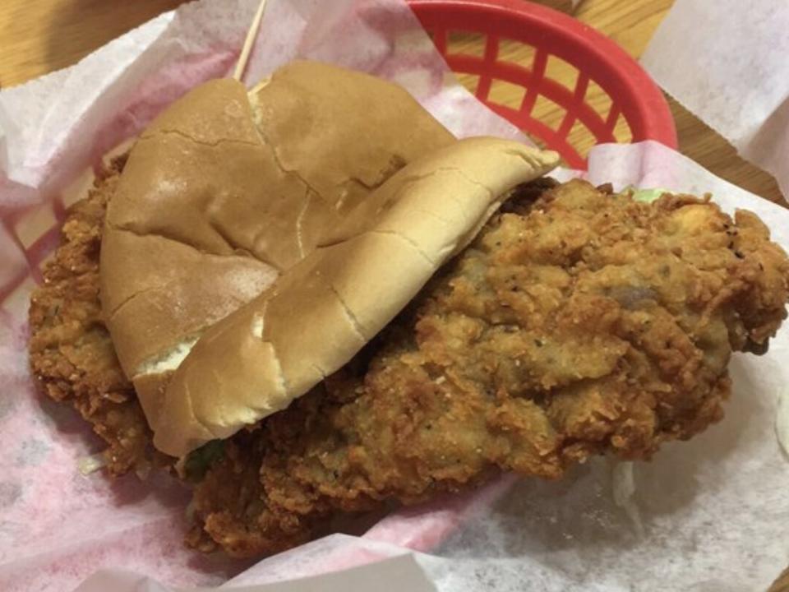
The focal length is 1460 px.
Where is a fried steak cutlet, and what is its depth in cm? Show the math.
Position in the image: (86, 338)
Edges: (74, 205), (113, 474)
Size in pixels = √((113 − 74)² + (474 − 205)²) = 272 px
Real size ≈ 7.3 cm
Depth = focal length × real size / size in pixels = 1460 × 7.3 / 272 = 39.2 cm
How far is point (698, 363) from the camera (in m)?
0.323
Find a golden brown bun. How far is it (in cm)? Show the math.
Position in the image: (339, 293)
Edges: (155, 444), (520, 145)
Size in pixels = √((520 − 155)² + (444 − 145)²) = 472 px
Real size ≈ 10.9 cm
Depth = focal length × real size / size in pixels = 1460 × 10.9 / 472 = 33.7 cm
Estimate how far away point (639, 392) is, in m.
0.322
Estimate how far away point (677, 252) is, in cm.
33.2
